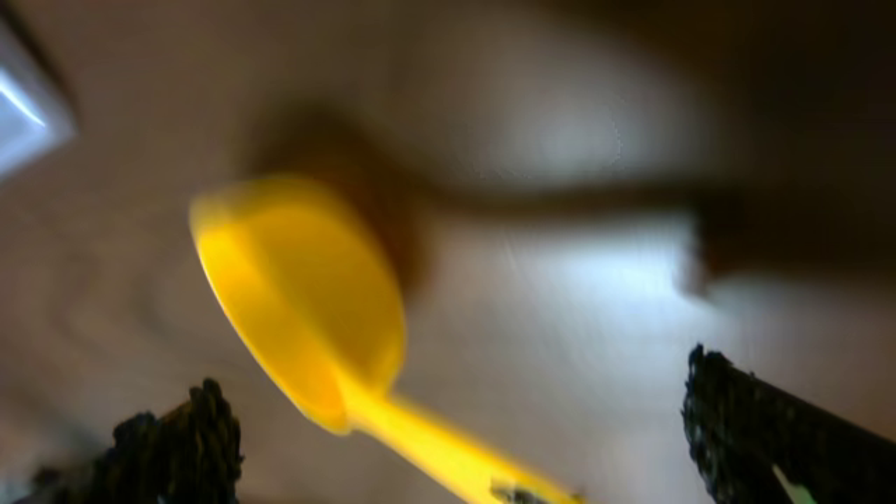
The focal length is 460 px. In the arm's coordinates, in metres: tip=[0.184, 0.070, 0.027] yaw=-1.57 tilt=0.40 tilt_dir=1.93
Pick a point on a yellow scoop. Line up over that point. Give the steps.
Yellow scoop: at (290, 254)
Where the gripper would land: (500, 297)
Gap right in the image ≈ -0.053 m
Gap up in the image ≈ 0.015 m
Image right, in the arm's axes = (cos(yaw), sin(yaw)) = (cos(-1.57), sin(-1.57)) = (0.001, -1.000)
Image up, in the arm's axes = (-sin(yaw), cos(yaw)) = (1.000, 0.001)
Move = gap right × image right + gap up × image up = -0.053 × (0.001, -1.000) + 0.015 × (1.000, 0.001) = (0.015, 0.053) m
Goal = tip + move = (0.184, 0.070) + (0.015, 0.053) = (0.199, 0.123) m
Distance to move = √(0.015² + 0.053²) = 0.055 m
Lined up already (within 0.02 m)? 0.055 ≥ 0.02, so no
